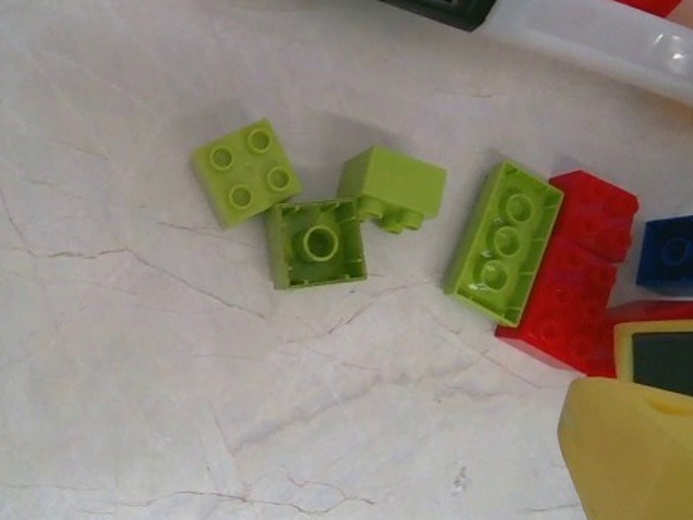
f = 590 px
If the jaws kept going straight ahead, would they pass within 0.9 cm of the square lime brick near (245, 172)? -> No
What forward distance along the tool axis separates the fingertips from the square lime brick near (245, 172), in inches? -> 5 in.
